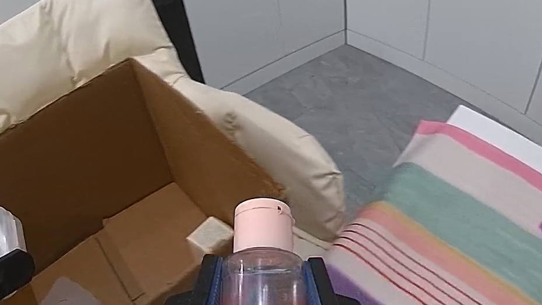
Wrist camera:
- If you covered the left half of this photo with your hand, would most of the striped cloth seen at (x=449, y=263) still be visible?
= yes
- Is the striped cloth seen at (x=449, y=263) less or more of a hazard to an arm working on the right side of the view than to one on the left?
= more
